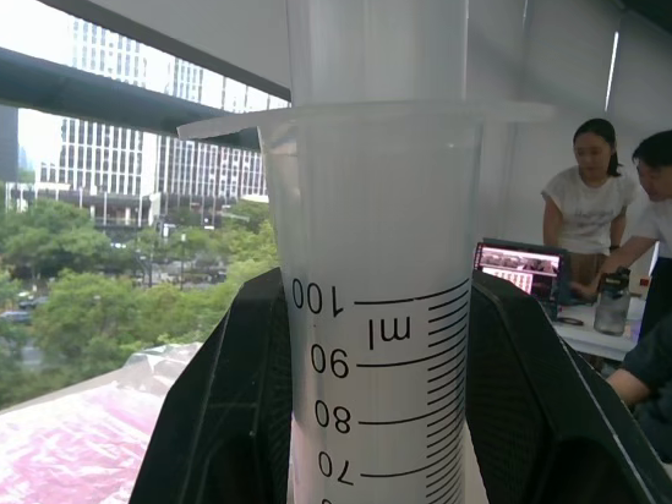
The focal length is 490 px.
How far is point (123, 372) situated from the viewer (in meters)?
0.63

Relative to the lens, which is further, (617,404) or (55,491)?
(55,491)

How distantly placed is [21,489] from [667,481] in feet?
1.44

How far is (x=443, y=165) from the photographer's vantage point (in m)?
0.07

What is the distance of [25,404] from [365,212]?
57.6cm

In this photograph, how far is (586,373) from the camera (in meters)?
0.06

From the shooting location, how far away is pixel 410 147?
0.07 meters

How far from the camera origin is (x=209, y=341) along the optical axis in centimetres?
7.1

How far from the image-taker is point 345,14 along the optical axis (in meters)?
0.07

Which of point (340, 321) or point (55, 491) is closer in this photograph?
point (340, 321)

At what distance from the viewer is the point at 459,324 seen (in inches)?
3.03

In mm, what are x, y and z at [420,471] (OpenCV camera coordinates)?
(14, 37, 80)

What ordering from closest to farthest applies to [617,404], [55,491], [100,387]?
[617,404] < [55,491] < [100,387]

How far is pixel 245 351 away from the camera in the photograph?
2.64 inches

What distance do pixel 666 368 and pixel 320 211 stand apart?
117.7 centimetres

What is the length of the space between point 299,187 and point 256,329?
0.073ft

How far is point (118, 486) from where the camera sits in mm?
371

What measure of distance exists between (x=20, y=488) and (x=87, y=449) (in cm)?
6.7

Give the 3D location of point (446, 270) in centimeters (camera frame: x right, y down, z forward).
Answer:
(1.6, 0.3, 7.2)

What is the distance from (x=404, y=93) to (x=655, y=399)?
1.16m

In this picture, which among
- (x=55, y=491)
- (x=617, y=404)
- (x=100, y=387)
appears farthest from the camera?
(x=100, y=387)

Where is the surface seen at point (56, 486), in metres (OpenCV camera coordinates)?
(-0.218, 0.183, 0.362)

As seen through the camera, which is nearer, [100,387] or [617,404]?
[617,404]
